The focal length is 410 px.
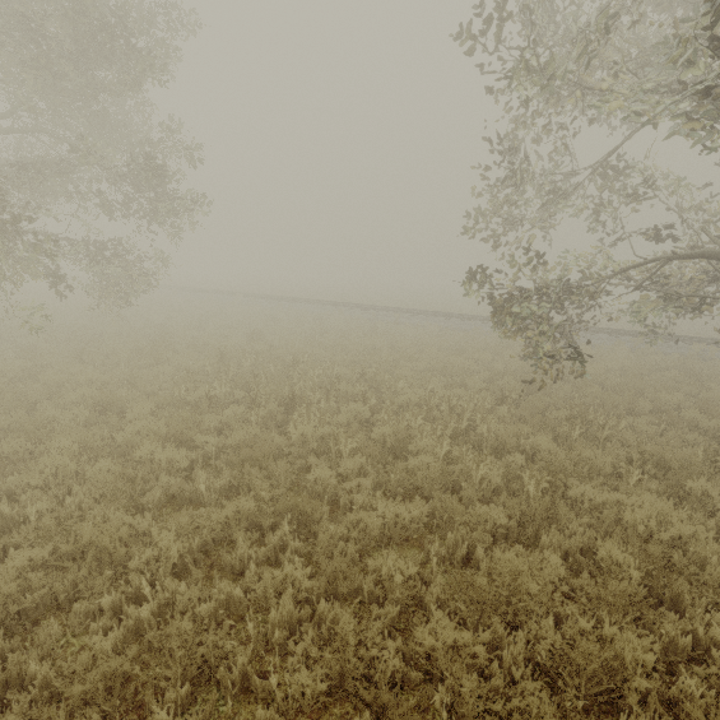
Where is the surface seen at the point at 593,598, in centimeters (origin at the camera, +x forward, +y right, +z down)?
(434, 253, 259)

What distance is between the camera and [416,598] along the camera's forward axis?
4445 millimetres

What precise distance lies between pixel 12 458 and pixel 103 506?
3038 mm

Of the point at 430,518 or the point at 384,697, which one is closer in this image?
the point at 384,697

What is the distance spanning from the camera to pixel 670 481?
6.90m

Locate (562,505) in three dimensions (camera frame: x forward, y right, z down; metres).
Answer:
(5.89, 2.96, 2.14)

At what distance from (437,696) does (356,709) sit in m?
0.71

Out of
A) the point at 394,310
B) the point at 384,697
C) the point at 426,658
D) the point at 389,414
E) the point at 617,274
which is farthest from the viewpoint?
the point at 394,310

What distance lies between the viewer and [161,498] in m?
5.90

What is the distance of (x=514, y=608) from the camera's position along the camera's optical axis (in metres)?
3.95

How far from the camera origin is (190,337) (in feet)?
56.0

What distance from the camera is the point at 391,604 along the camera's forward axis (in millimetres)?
4263

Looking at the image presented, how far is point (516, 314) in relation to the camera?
9.62 meters

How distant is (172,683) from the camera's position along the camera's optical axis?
3.29m

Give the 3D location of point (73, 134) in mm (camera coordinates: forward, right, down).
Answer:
(17896, -12346, -9668)

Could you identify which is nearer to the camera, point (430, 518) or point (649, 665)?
point (649, 665)

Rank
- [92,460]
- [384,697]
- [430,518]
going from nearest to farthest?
[384,697] < [430,518] < [92,460]

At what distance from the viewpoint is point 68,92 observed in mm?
11975

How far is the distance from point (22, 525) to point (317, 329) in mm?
15278

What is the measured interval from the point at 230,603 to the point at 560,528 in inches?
164

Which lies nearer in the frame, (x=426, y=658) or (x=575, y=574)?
(x=426, y=658)

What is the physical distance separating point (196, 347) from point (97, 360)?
3.18 m

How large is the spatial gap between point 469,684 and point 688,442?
8438 mm
